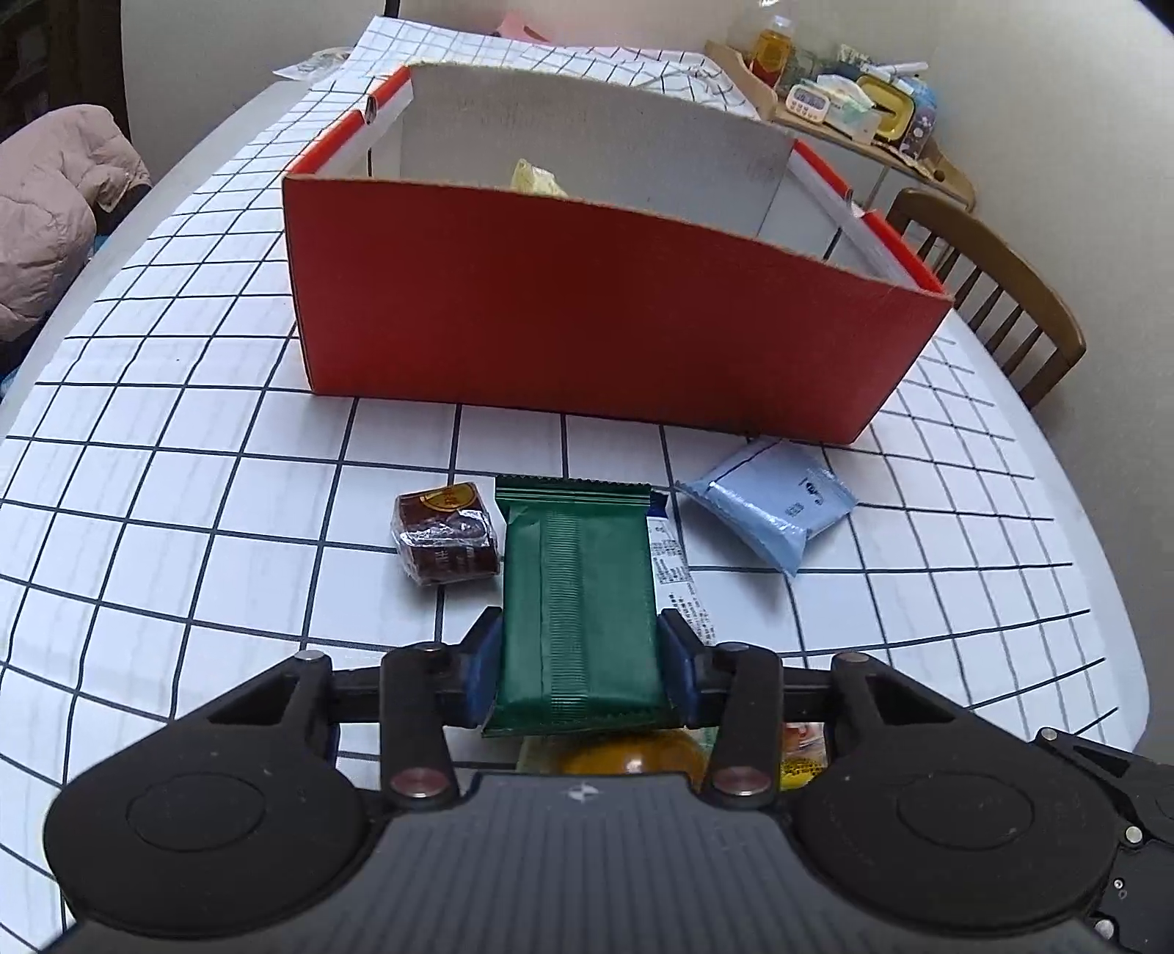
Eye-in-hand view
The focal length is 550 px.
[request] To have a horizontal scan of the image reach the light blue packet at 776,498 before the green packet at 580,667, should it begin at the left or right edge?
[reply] right
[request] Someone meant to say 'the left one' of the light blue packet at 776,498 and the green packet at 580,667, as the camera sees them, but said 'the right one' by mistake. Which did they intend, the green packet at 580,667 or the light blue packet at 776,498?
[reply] the green packet
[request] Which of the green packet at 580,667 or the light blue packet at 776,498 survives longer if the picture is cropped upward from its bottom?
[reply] the light blue packet
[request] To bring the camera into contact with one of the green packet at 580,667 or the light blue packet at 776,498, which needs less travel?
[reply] the green packet
